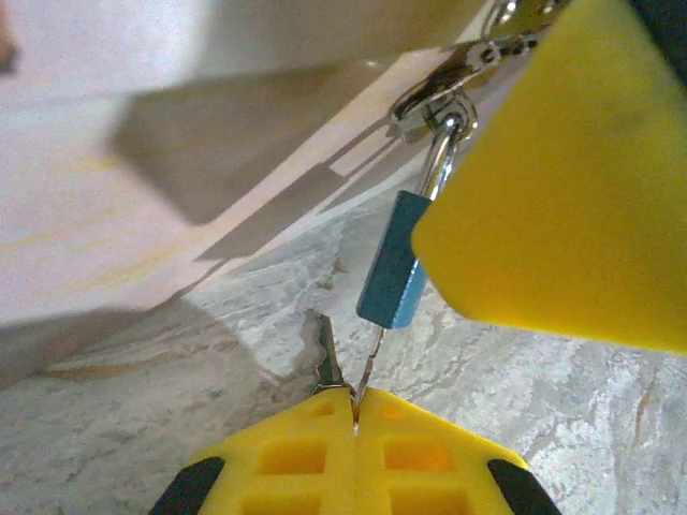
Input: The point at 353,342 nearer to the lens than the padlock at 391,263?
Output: Nope
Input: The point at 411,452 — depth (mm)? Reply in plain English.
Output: From the lens, the point at 411,452 is about 71mm away.
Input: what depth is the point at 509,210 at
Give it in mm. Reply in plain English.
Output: Along the camera's viewing axis, the point at 509,210 is 46mm out.
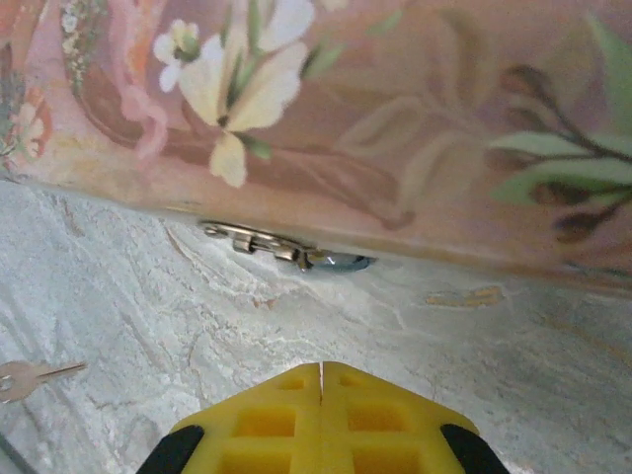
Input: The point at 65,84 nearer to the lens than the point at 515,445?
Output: Yep
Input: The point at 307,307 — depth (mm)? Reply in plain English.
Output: From the lens, the point at 307,307 is about 153mm away.
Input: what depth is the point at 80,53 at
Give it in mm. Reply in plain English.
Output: Along the camera's viewing axis, the point at 80,53 is 84mm out.
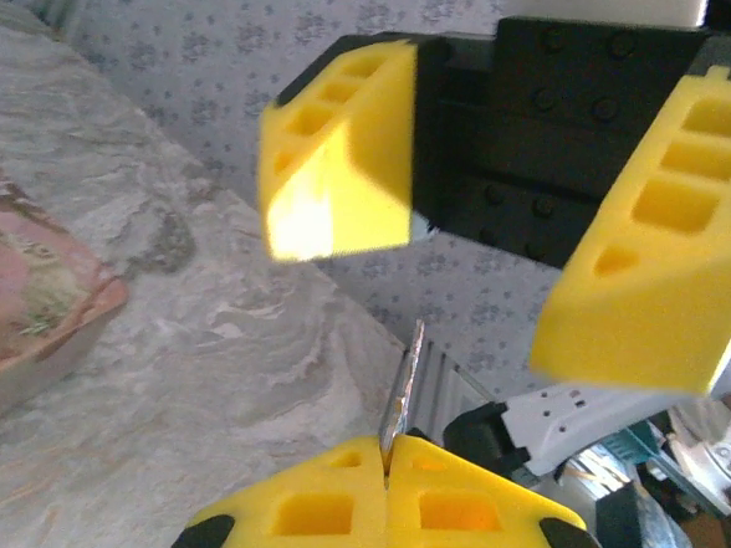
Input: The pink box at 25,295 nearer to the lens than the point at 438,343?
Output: Yep
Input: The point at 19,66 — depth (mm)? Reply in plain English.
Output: From the lens, the point at 19,66 is about 577mm away.
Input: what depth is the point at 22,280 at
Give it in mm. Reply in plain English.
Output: Along the camera's viewing axis, the point at 22,280 is 300mm out.
